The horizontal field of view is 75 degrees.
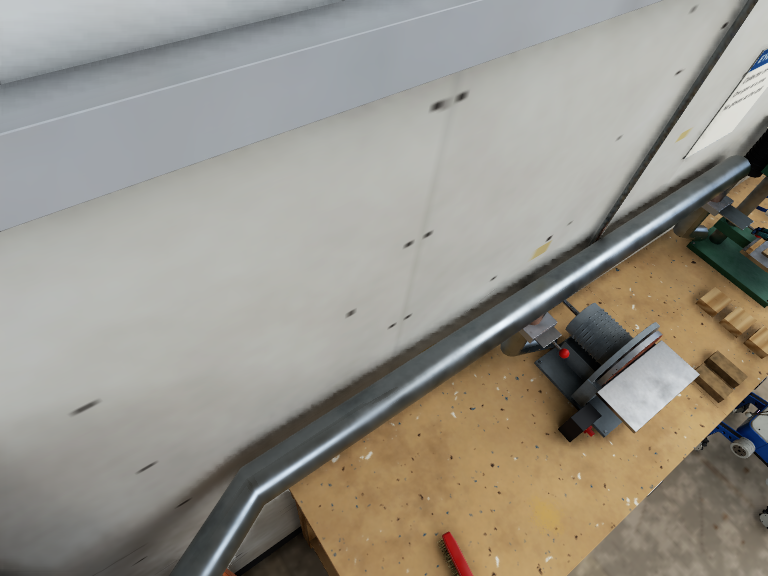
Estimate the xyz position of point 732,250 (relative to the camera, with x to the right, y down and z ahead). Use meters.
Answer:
(1.668, -0.180, 2.399)

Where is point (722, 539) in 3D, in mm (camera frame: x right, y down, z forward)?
(1704, 1266, 2524)

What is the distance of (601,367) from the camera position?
1709mm

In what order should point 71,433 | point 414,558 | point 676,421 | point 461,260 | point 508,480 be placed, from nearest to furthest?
1. point 71,433
2. point 461,260
3. point 414,558
4. point 508,480
5. point 676,421

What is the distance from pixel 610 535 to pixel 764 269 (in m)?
1.445

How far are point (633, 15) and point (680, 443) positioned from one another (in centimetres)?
158.0

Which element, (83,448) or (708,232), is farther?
(708,232)

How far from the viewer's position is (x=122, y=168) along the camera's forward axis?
0.420 m

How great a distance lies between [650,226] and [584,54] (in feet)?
3.331

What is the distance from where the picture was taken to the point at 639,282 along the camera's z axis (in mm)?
2270

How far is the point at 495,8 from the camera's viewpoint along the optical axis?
54.9 cm

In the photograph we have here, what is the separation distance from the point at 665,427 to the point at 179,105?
6.617 feet

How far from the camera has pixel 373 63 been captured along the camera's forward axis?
19.75 inches

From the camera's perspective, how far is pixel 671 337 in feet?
6.924

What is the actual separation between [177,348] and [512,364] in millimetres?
1480

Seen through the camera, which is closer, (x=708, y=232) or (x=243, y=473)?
(x=243, y=473)

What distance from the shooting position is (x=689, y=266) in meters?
2.355

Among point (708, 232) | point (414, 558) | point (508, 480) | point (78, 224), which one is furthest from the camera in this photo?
point (708, 232)

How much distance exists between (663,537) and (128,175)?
2952mm

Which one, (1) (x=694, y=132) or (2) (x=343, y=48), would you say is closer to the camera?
(2) (x=343, y=48)

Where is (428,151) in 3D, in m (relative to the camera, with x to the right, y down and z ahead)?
(0.068, -0.210, 0.772)

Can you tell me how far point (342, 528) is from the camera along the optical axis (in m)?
1.573

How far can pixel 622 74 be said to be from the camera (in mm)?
977
